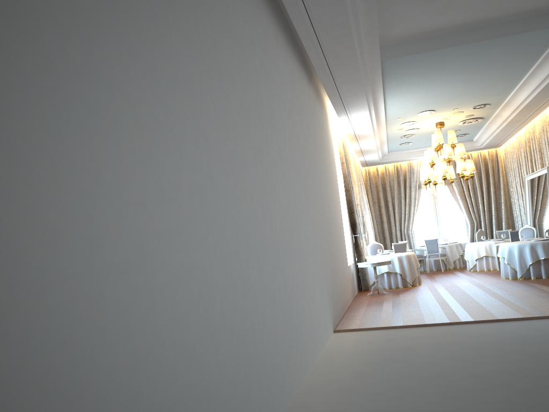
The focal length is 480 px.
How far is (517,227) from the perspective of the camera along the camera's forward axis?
16485mm

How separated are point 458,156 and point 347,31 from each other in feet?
25.7

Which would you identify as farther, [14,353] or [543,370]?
[543,370]

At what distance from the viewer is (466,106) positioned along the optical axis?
38.9ft

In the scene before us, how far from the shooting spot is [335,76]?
312 inches

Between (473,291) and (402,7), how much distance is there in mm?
5994

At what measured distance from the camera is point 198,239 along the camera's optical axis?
273 centimetres

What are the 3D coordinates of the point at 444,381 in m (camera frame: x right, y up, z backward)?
(1.56, -1.61, -4.36)

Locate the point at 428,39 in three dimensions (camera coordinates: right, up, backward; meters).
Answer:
(2.58, 2.80, -7.98)

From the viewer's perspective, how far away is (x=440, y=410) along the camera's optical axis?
3.68 meters

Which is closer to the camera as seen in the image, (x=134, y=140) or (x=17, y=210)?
(x=17, y=210)

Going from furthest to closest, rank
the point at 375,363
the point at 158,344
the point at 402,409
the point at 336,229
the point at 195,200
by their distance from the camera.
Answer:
the point at 336,229 > the point at 375,363 > the point at 402,409 > the point at 195,200 > the point at 158,344

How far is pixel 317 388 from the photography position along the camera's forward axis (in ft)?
15.1

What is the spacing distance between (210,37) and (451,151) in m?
10.5

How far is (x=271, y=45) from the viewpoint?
5485mm

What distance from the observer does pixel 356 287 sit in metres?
12.0

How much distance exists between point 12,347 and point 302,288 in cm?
421

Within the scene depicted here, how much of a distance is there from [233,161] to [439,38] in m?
5.89

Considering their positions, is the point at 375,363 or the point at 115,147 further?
the point at 375,363

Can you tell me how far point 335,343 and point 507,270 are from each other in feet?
22.8

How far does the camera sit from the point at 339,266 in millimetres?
9076

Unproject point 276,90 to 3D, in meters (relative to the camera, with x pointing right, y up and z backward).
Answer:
(0.02, 1.32, -5.42)

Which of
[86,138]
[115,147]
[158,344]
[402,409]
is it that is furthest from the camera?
[402,409]
